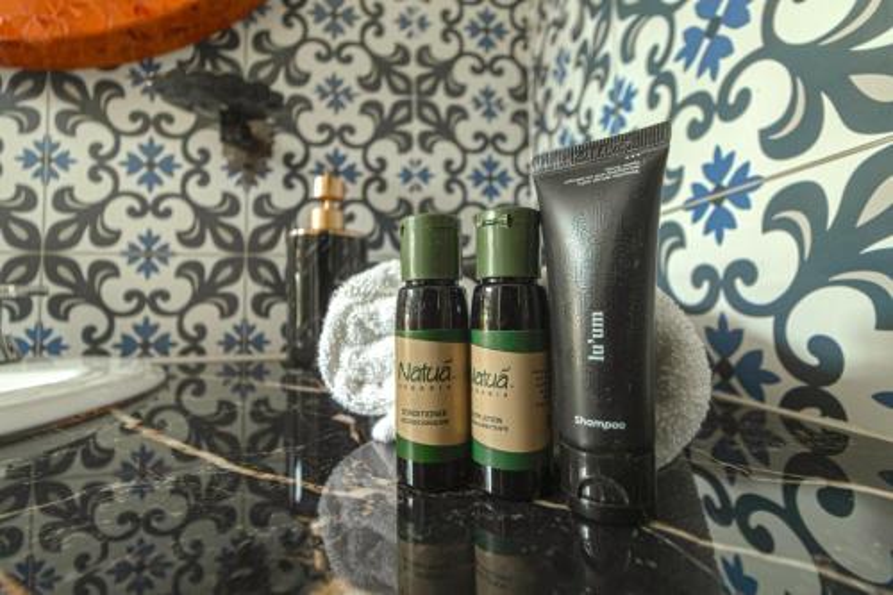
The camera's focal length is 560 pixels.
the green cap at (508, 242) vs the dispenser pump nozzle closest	green cap
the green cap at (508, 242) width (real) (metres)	0.022
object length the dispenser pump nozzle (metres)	0.041
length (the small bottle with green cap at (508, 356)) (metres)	0.093
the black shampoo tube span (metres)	0.112
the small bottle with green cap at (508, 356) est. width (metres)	0.023
